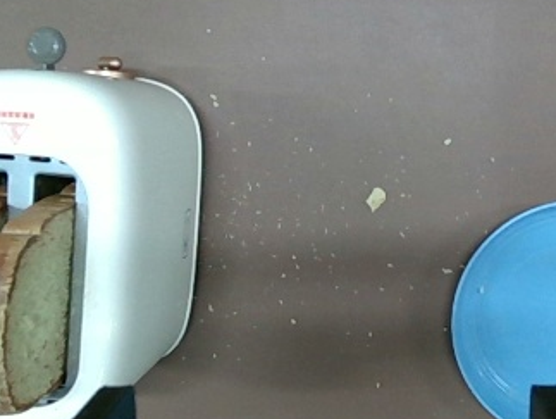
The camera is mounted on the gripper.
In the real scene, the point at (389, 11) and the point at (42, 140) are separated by 27.9 cm, point to point.
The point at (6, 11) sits 57.5 cm from the camera.
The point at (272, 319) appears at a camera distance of 57.4 cm.
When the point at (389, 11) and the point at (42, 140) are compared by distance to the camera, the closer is the point at (42, 140).
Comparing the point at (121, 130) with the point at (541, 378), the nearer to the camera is the point at (121, 130).
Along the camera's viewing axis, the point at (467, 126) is 52.6 cm out.
